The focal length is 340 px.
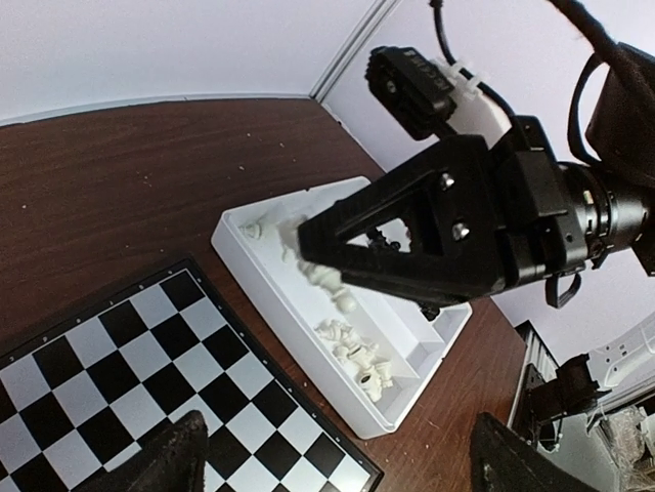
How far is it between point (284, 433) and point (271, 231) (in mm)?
230

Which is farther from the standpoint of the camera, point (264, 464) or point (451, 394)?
point (451, 394)

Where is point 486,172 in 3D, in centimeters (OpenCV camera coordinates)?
(6.0, -3.3, 12.6)

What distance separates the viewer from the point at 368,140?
28.73 inches

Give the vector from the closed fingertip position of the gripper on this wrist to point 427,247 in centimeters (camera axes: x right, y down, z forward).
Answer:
(4.1, -5.7, 6.5)

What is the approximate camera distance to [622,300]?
0.539 meters

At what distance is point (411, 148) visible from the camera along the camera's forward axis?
2.248 ft

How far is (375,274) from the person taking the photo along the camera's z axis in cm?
13.0

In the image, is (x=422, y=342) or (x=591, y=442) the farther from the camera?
(x=591, y=442)

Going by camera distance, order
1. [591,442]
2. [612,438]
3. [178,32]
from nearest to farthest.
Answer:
[178,32] < [591,442] < [612,438]

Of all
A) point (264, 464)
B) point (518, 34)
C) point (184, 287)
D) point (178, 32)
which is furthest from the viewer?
point (518, 34)

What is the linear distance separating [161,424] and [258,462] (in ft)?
0.262

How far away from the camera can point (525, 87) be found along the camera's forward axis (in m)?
0.529

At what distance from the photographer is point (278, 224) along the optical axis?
0.402 meters

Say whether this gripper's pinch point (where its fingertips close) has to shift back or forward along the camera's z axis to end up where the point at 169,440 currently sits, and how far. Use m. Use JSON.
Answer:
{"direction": "back", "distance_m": 0.021}

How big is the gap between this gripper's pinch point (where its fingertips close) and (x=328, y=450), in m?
0.211

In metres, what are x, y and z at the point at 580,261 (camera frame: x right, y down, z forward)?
(0.089, 0.002, 0.105)

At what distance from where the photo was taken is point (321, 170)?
0.553 meters

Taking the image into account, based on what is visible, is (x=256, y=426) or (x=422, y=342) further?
(x=422, y=342)

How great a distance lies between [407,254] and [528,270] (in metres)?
0.047

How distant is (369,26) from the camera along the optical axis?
635mm

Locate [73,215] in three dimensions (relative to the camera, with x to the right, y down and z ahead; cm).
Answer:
(-25.6, -3.9, 26.6)

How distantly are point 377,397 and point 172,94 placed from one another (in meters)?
0.511

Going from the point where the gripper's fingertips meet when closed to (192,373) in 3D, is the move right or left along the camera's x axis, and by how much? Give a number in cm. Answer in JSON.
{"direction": "left", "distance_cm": 11.5}

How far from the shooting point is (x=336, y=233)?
0.439 ft

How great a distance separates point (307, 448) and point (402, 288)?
0.193 metres

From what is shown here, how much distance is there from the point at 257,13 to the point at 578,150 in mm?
509
